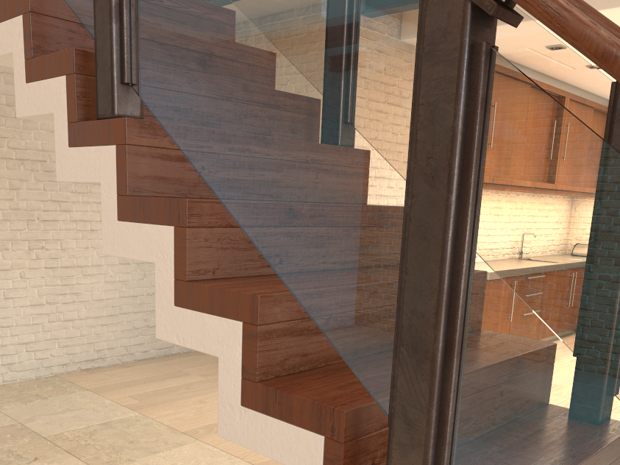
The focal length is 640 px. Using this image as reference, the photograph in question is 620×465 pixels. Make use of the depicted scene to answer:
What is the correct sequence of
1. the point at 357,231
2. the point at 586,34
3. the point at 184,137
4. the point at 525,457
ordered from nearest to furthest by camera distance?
the point at 586,34, the point at 525,457, the point at 357,231, the point at 184,137

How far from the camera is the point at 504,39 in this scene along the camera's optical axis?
200 cm

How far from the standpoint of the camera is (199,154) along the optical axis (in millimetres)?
1538

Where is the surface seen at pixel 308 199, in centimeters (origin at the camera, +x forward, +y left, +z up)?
(131, 0, 6)

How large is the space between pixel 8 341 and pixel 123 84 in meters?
3.86

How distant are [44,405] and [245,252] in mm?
3445

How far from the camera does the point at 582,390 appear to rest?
0.93 m

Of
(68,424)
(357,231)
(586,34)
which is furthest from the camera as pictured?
(68,424)

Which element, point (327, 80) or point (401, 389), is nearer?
point (401, 389)

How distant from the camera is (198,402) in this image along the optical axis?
462 centimetres

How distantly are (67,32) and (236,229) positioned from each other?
925 millimetres

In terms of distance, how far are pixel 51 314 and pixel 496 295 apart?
4.79 metres

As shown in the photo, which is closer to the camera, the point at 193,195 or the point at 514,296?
the point at 514,296

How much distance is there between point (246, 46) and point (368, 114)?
36 cm

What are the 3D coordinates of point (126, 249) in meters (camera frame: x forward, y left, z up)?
(1.68, 0.48, -0.04)

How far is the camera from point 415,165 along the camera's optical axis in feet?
3.58

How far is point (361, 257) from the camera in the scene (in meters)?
1.21

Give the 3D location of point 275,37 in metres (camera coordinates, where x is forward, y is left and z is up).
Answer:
(1.36, 0.07, 0.38)

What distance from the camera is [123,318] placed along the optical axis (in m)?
5.62

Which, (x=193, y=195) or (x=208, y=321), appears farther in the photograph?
(x=193, y=195)

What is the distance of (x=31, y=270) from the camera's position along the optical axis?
5018 millimetres

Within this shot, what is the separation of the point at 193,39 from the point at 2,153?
3864 mm

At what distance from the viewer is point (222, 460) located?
356 centimetres
